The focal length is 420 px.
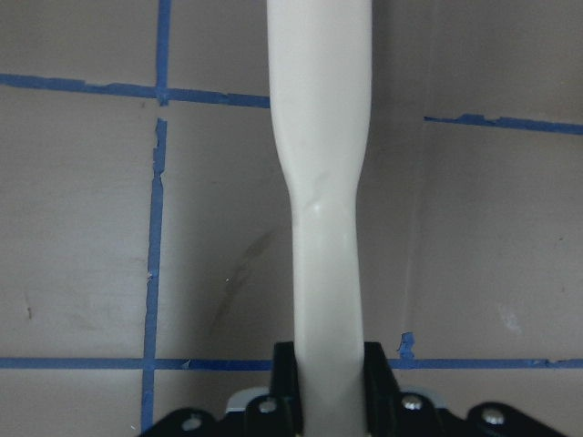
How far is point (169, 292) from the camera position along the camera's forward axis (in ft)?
1.243

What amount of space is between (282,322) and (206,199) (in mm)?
134

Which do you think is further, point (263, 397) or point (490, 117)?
point (490, 117)

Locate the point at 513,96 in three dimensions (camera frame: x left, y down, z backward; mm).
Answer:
(-209, -119, -403)

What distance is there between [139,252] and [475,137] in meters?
0.328

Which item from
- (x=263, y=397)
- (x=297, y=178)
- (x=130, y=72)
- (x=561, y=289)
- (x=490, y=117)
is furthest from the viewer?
(x=561, y=289)

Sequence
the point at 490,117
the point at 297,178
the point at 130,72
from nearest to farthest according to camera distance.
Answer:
1. the point at 297,178
2. the point at 130,72
3. the point at 490,117

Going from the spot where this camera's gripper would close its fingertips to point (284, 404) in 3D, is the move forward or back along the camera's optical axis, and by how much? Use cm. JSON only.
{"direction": "back", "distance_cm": 4.4}

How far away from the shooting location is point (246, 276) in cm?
38.6

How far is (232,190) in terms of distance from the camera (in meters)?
0.378

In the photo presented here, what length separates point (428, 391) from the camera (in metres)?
0.418

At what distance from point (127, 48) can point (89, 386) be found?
0.977 feet

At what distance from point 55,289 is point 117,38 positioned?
0.725ft

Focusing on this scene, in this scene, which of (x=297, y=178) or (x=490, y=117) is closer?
(x=297, y=178)

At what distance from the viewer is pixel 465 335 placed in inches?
16.47

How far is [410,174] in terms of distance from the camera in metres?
0.397

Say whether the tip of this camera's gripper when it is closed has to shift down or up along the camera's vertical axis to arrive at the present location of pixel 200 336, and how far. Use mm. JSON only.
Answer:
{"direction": "down", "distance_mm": 49}

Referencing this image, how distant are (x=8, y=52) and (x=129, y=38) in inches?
3.85

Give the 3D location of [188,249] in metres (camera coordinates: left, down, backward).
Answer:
(0.095, 0.027, -0.378)

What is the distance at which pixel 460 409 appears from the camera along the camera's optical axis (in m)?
0.425

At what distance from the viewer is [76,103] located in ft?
1.165

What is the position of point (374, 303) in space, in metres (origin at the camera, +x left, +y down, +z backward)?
(-0.077, 0.080, -0.403)

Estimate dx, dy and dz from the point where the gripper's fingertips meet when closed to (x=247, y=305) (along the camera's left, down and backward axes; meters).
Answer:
(0.055, 0.021, -0.228)

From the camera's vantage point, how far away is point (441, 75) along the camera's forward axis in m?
0.392

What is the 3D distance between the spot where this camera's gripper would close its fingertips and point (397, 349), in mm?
274

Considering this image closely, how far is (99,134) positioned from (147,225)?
3.41 inches

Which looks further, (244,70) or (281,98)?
(244,70)
